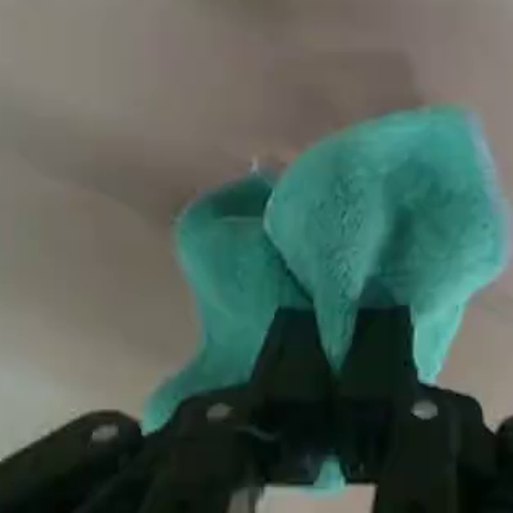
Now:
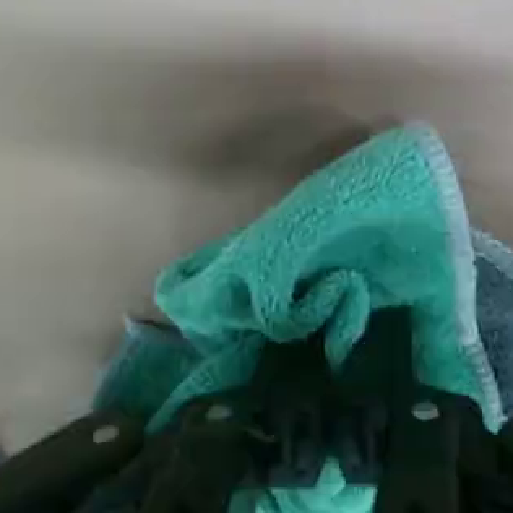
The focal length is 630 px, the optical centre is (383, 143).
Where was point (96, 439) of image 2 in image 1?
on the gripper
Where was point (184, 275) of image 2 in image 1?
moved
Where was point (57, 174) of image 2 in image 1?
out of view
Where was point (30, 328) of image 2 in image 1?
out of view
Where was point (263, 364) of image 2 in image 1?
on the gripper
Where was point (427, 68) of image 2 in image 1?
out of view
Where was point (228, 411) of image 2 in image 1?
on the gripper
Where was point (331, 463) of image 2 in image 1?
on the gripper
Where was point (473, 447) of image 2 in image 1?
on the gripper
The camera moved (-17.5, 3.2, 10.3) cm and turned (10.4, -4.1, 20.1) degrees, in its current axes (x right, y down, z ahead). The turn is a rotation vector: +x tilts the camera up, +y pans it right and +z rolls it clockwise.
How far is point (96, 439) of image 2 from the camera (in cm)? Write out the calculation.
Same point in image 1: it moves with the camera, so can't triangulate
Depth ~ 9.4 cm
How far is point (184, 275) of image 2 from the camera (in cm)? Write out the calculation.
Same point in image 1: it moved, so can't triangulate
Depth ~ 14.2 cm
